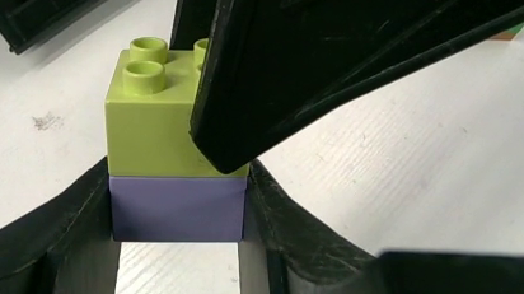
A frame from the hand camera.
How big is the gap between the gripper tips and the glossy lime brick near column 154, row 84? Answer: 4.5 cm.
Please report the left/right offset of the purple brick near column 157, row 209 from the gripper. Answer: Left: 0.4 cm.
